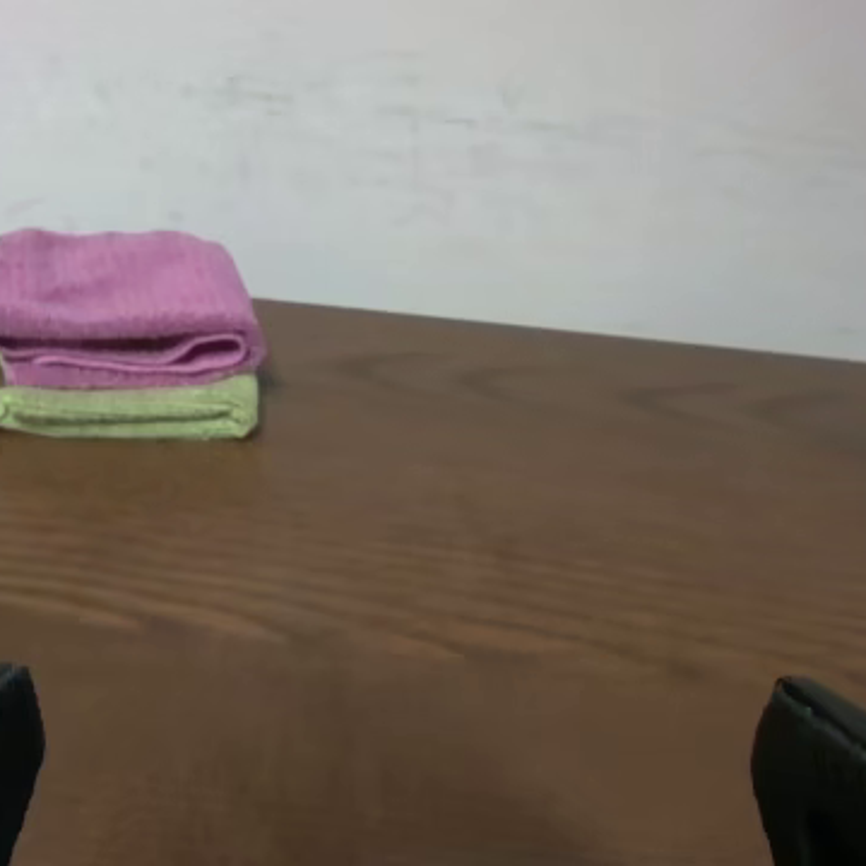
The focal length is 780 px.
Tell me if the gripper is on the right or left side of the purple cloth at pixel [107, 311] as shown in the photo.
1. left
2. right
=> 2.
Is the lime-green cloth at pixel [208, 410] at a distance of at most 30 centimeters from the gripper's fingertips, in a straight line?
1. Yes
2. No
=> 2.
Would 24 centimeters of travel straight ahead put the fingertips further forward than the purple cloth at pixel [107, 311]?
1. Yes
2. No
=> 2.
